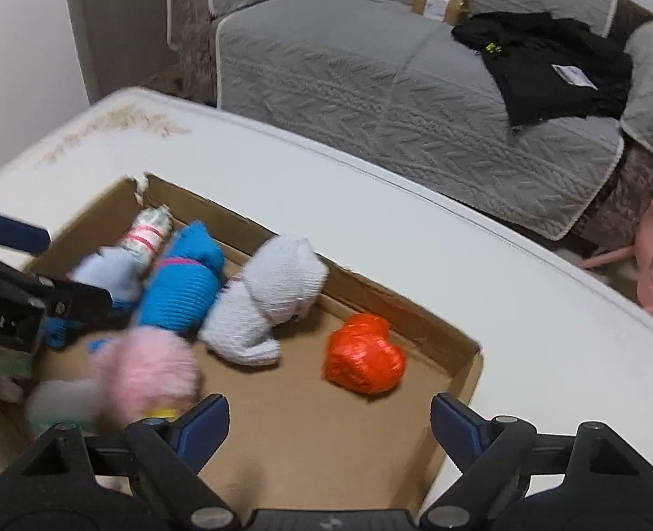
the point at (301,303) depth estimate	23.6 cm
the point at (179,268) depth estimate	24.1 cm
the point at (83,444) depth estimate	7.0 cm
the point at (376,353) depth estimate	22.1 cm
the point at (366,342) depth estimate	22.5 cm
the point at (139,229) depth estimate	28.4 cm
